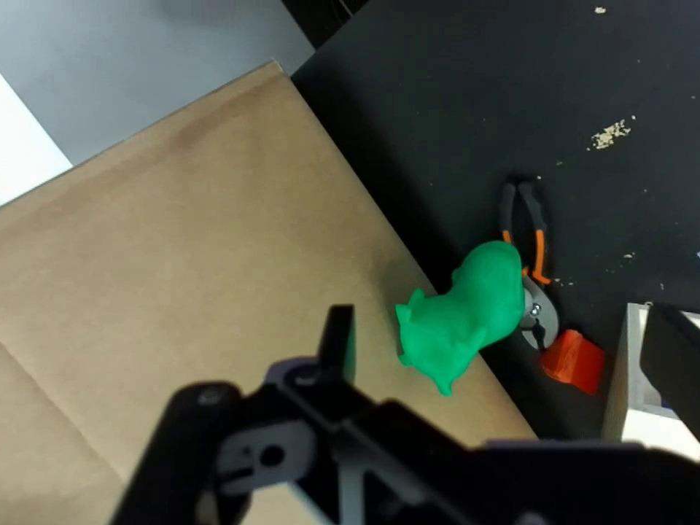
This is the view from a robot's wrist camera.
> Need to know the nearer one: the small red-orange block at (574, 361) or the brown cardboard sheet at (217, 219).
The brown cardboard sheet
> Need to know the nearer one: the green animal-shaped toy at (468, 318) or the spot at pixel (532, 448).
The spot at pixel (532, 448)
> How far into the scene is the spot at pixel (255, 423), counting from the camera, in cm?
Approx. 11.2 cm
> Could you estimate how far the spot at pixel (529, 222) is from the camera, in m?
Approx. 0.450 m
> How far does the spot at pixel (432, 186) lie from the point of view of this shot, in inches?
Approx. 18.7 in
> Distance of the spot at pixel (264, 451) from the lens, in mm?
Approx. 115 mm
